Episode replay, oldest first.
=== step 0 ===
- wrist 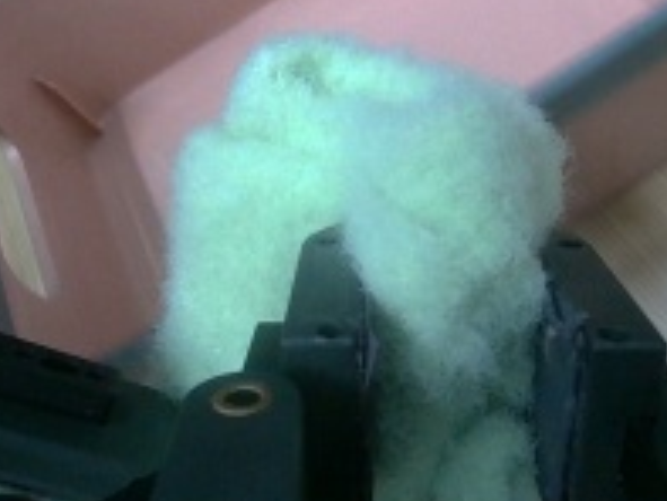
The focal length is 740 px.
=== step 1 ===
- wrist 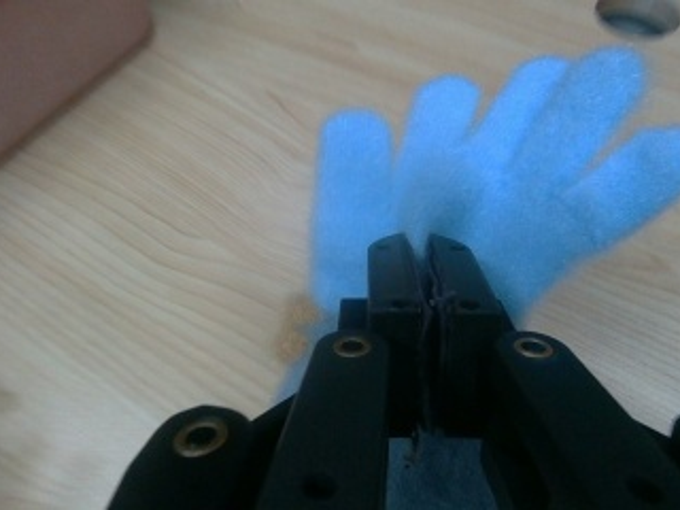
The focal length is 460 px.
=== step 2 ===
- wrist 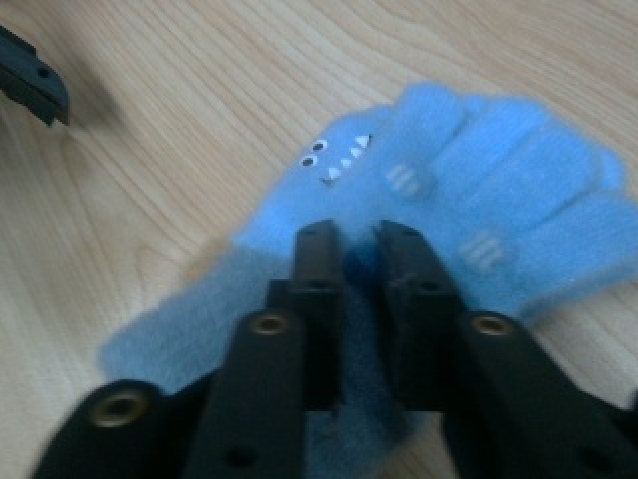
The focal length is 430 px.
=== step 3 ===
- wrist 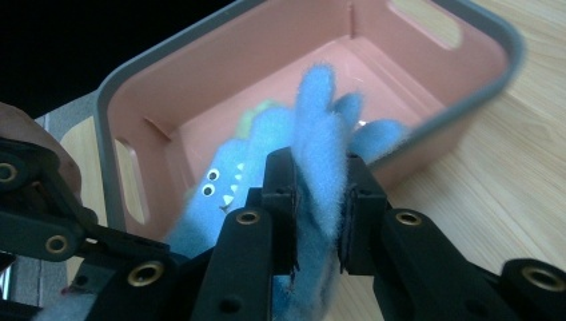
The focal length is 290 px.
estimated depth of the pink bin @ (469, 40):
0.20m.
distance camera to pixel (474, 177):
0.22m.
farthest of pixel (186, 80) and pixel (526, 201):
Pixel (186, 80).
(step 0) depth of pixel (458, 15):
0.30m.
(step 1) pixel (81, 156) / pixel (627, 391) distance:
0.30m.
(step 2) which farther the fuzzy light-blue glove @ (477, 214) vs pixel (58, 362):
Pixel (58, 362).
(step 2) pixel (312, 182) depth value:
0.11m.
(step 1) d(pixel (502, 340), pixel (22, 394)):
0.22m.
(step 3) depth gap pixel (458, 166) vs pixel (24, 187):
0.16m.
